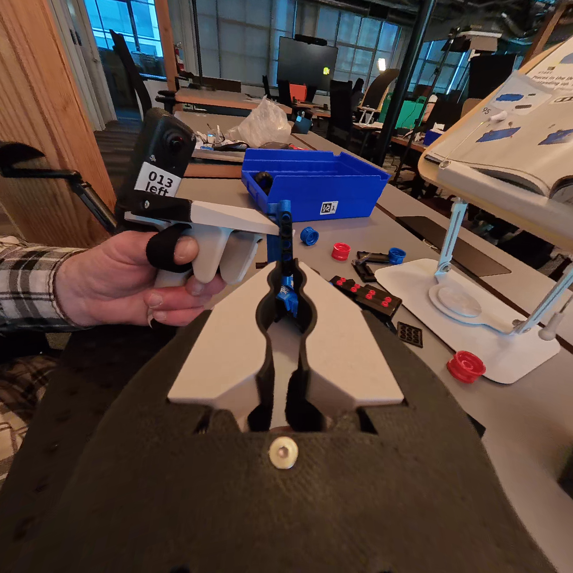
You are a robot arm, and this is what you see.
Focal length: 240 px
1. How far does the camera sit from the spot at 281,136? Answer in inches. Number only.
34.9
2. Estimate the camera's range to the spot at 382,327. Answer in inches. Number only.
3.4
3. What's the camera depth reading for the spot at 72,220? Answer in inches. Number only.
22.7
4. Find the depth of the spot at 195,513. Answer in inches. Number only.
1.6
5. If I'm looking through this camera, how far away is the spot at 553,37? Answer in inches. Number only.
186.7
